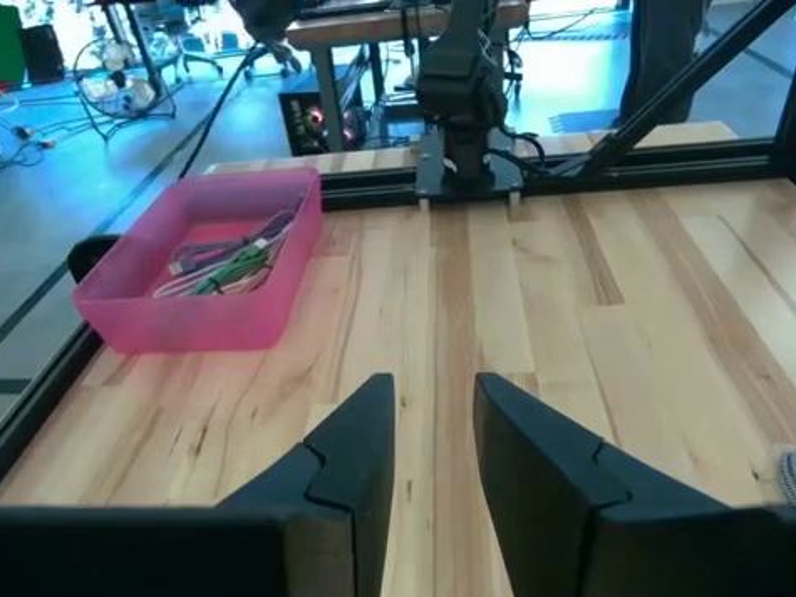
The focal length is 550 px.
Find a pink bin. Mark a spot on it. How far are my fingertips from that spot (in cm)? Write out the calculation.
Where the fingertips would meet: at (437, 402), depth ≈ 11.0 cm
Pink bin: at (213, 207), depth ≈ 69.1 cm
Ahead = object depth - fingertip depth = 69.1 - 11.0 = 58.1 cm
Right of the fingertips ≈ -23.1 cm
Down from the fingertips ≈ -14.7 cm
Straight-line distance = √(ahead² + right² + down²) = √(58.1² + (-23.1)² + (-14.7)²) = 64.2 cm
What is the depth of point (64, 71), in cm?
462.9
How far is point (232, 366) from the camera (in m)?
0.480
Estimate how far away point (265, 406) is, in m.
0.437
